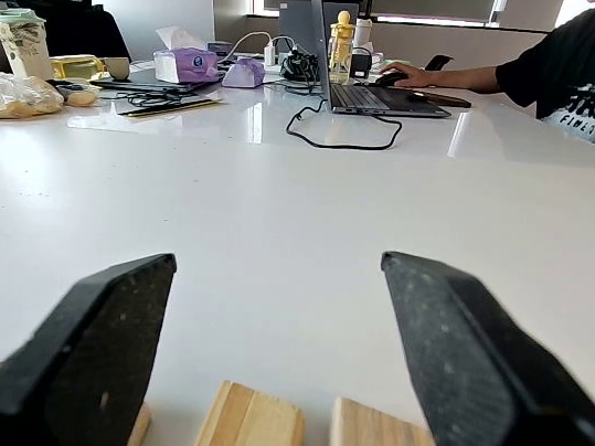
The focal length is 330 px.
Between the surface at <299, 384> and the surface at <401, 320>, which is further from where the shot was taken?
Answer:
the surface at <299, 384>
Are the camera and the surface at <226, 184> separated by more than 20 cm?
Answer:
yes
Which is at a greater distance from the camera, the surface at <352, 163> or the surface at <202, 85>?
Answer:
the surface at <202, 85>
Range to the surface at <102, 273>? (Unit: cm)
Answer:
7.5 cm
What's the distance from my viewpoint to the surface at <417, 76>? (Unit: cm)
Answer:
101.3 cm
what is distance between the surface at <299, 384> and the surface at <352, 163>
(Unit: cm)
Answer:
31.5 cm
